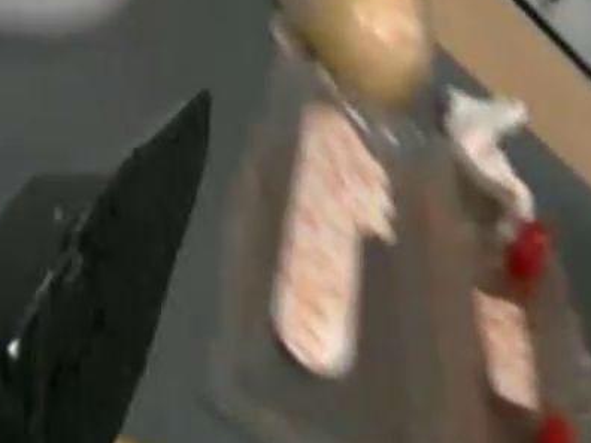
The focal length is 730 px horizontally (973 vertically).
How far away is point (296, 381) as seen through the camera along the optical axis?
12.16 inches

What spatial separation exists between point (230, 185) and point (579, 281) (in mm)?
311

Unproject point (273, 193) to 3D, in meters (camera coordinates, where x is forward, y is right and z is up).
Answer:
(0.364, -0.009, 0.011)

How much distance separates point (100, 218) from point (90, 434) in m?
0.02

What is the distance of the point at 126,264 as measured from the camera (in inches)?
4.11

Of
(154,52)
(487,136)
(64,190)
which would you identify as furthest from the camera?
(487,136)

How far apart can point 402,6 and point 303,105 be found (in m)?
0.08

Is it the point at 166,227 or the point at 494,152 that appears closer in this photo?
the point at 166,227

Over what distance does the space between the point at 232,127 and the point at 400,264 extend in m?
0.10

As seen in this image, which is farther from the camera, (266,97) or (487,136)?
(487,136)

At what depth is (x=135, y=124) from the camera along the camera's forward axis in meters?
0.33

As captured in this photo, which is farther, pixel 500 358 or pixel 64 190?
pixel 500 358

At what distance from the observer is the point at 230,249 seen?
1.071ft

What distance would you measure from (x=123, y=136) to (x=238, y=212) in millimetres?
55

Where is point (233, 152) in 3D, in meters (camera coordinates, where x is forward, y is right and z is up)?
(0.361, -0.028, 0.026)

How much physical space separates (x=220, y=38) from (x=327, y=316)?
5.60 inches

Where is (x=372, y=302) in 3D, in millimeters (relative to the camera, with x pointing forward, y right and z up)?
(362, 39, -29)

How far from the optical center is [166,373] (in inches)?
10.90

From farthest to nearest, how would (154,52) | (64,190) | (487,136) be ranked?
(487,136)
(154,52)
(64,190)

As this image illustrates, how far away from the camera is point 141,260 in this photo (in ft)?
0.36

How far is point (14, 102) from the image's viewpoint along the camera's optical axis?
0.30m

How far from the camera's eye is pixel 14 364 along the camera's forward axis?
0.267ft

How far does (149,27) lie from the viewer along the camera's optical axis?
37.5 centimetres
